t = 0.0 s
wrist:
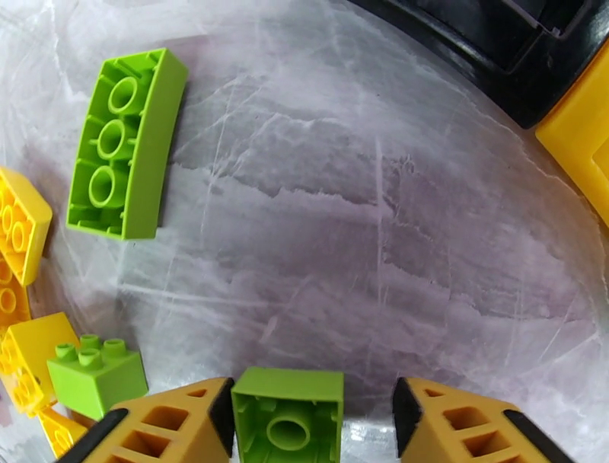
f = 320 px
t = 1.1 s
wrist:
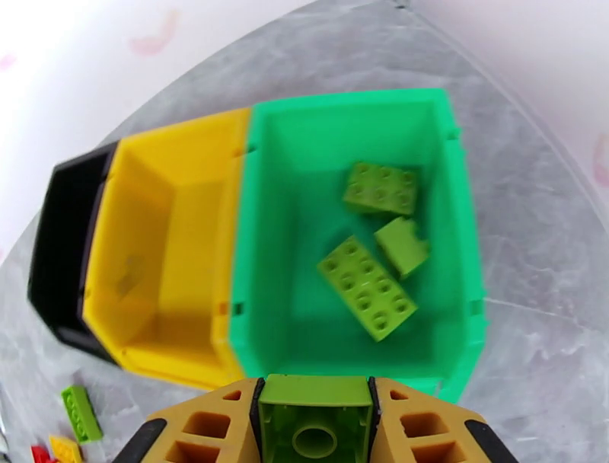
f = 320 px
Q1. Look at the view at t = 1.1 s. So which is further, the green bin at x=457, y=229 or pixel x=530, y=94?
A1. Pixel x=530, y=94.

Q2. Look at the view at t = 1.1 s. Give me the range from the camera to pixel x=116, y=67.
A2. Approximately 27.9 centimetres.

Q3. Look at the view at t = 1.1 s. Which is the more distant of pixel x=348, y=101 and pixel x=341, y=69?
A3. Pixel x=341, y=69.

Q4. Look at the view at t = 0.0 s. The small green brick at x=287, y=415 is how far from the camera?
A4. Approximately 7.6 centimetres.

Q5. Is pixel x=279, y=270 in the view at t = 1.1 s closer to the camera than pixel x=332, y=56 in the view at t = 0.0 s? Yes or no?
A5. No.

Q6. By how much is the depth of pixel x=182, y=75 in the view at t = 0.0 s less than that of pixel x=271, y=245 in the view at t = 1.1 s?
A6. 8.5 centimetres.

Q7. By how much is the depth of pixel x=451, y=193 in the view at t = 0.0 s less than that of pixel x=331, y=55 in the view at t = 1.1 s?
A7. 19.4 centimetres.

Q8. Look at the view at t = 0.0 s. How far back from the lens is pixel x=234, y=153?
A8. Approximately 10.4 centimetres.

